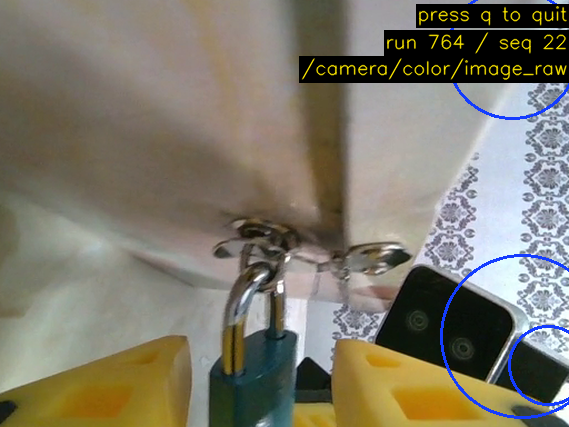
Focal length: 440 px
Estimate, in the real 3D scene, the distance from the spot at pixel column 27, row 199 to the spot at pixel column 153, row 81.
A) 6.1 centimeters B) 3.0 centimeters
A)

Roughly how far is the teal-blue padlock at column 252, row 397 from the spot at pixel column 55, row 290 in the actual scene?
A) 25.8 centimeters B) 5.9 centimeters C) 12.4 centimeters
B)

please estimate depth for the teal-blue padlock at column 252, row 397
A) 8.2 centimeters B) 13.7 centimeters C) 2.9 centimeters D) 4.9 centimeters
A)

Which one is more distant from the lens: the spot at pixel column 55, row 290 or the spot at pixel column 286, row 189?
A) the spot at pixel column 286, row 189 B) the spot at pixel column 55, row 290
B)

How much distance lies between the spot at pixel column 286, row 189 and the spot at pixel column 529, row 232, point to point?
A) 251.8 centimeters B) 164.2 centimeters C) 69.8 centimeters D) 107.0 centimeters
C)

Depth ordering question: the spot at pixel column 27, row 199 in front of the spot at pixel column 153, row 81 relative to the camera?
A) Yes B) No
B)

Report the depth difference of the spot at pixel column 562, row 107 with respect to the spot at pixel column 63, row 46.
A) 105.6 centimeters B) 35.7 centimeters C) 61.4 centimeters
C)

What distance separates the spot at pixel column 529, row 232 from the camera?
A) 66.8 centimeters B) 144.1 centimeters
A)

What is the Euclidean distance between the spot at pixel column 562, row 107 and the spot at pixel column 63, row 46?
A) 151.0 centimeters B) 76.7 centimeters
B)

